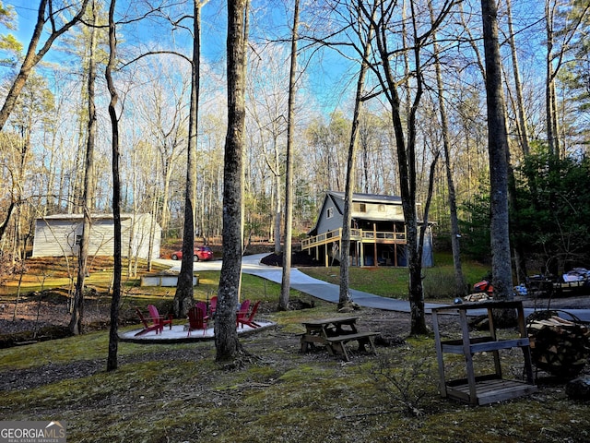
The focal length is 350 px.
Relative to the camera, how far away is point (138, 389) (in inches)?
182

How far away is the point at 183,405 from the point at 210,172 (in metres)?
42.8

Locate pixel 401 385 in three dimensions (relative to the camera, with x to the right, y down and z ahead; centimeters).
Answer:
(101, 155, 336)

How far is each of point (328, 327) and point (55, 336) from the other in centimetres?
777

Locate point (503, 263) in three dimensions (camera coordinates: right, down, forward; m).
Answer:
(3.93, 0.79, 6.66)

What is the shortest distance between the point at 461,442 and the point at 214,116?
108ft

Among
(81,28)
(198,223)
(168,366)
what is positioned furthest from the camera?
(198,223)

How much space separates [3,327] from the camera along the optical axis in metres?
10.7

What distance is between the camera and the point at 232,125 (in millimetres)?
5895

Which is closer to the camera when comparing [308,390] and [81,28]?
[308,390]

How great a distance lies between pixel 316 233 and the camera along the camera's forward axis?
35.4m

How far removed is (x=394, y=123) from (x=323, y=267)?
22423mm

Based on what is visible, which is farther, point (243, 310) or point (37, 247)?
point (37, 247)

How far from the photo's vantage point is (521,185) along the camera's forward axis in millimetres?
18969

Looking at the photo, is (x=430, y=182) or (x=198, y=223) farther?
(x=198, y=223)

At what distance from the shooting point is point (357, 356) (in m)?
5.54

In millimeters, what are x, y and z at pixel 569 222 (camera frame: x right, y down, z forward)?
(12043, 61, 15539)

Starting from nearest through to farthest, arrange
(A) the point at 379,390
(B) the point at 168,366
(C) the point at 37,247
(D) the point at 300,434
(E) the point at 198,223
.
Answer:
(D) the point at 300,434, (A) the point at 379,390, (B) the point at 168,366, (C) the point at 37,247, (E) the point at 198,223

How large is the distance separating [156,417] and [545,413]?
10.8 ft

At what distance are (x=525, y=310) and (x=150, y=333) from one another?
9343mm

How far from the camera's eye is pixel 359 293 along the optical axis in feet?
59.5

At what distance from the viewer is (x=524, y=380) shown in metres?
3.45

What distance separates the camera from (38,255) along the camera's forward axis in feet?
88.8
